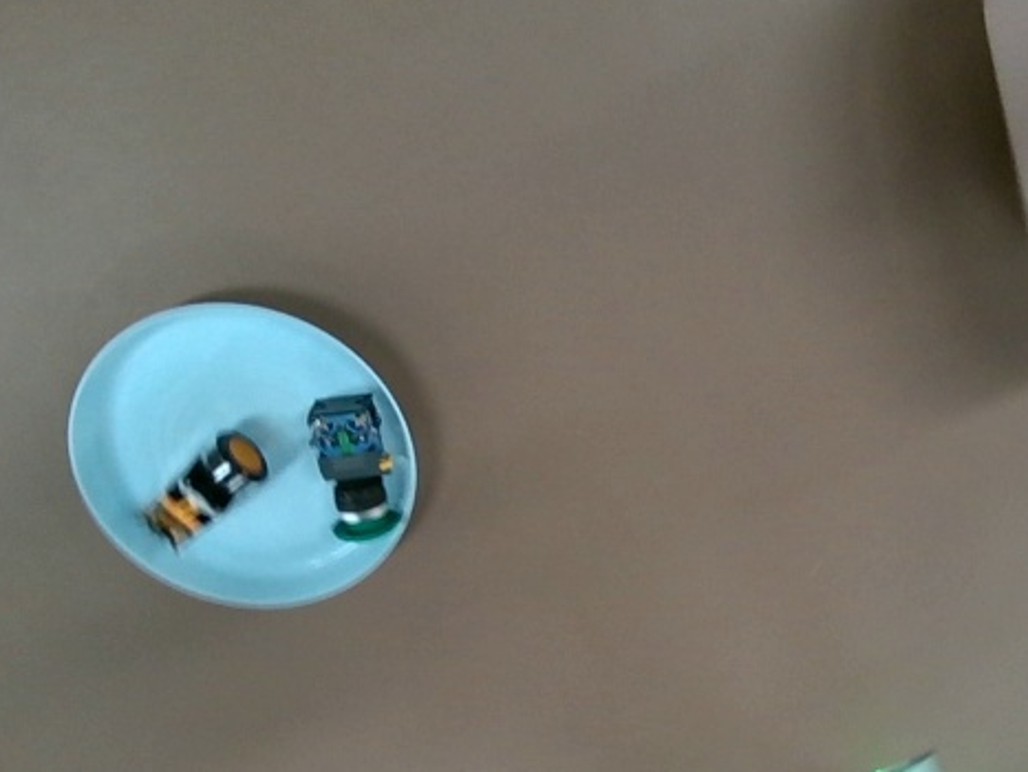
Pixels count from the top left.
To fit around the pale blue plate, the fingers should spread 18.7 cm.
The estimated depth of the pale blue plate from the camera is 46.3 cm.
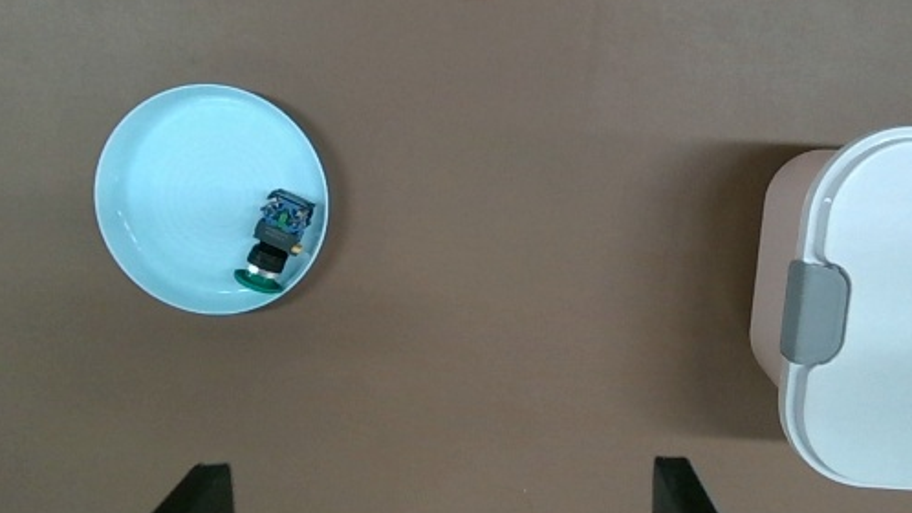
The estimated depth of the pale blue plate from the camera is 57.4 cm.
